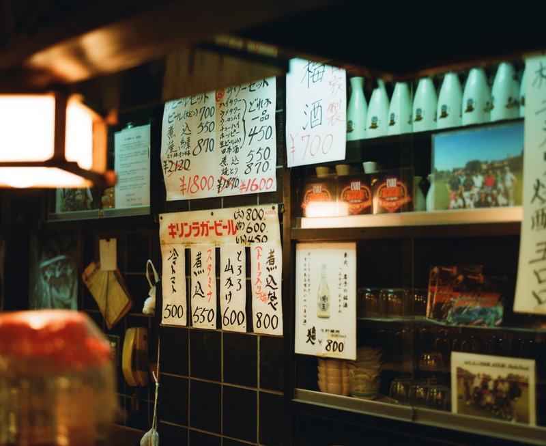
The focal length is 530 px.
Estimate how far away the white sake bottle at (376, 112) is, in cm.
320.3
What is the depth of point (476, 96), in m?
2.891
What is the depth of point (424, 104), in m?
3.074
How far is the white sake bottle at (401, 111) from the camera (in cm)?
311.7
